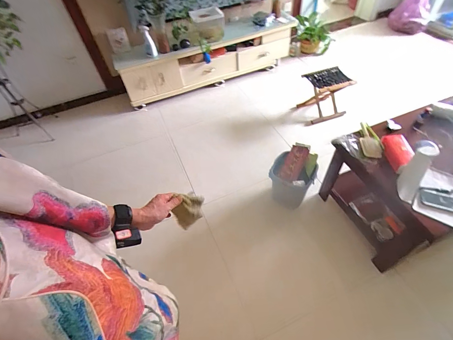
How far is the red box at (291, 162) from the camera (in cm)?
143.4
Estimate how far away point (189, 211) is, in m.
0.658
